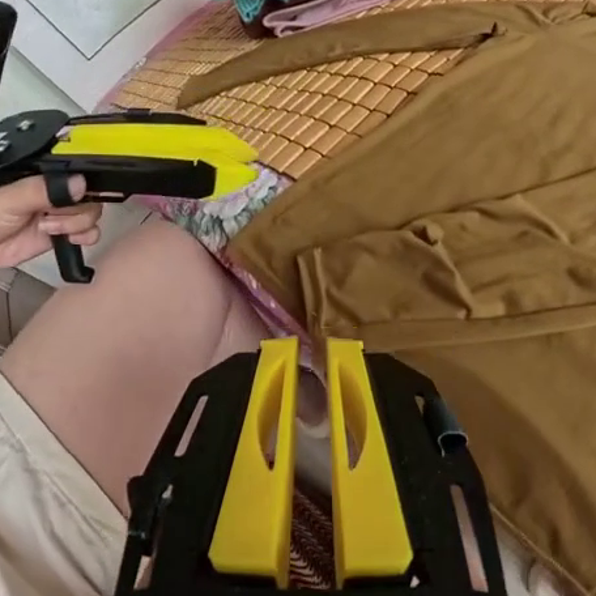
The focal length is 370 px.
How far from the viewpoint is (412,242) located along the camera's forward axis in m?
0.284

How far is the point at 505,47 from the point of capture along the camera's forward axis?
1.120ft

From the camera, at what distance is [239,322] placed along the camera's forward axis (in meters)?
0.459

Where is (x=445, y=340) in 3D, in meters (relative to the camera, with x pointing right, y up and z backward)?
(0.106, -0.029, -0.250)

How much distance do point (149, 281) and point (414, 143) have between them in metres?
0.296

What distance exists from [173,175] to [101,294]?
180mm

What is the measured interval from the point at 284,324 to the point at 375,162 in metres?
0.185

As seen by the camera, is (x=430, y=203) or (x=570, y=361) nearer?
(x=570, y=361)

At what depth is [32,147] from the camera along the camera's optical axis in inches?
6.88

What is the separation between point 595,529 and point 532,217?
228mm

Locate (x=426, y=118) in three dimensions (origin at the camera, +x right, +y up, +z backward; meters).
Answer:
(0.129, 0.187, -0.341)

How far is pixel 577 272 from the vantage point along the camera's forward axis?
0.701ft

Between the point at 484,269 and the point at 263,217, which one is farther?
the point at 263,217

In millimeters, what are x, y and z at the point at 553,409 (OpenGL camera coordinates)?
(168, -69, -197)

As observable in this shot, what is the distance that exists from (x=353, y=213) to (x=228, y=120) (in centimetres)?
29.3

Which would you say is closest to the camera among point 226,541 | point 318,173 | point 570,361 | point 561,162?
point 226,541

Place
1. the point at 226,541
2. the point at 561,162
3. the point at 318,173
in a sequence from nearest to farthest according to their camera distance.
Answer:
the point at 226,541 < the point at 561,162 < the point at 318,173

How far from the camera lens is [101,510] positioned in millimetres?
218

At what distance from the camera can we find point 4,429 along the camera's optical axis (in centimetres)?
22.6

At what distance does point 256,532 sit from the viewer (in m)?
0.058

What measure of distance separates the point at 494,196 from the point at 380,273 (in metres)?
0.115

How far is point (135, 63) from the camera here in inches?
36.86

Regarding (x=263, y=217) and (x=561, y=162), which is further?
(x=263, y=217)
